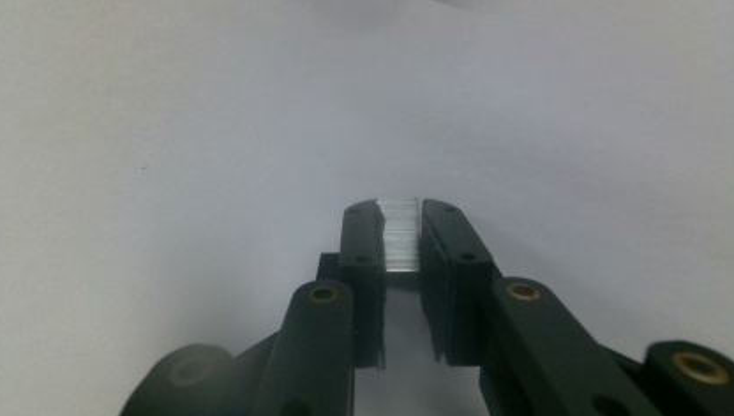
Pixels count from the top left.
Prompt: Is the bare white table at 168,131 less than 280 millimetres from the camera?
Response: Yes

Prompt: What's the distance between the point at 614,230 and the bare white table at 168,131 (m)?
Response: Approx. 0.156 metres

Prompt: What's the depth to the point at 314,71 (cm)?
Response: Approx. 15.4 centimetres

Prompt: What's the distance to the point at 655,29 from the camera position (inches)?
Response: Approx. 6.4 inches

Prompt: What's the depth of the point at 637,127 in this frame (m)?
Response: Approx. 0.138 metres

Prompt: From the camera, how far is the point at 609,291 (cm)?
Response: Approx. 10.9 centimetres

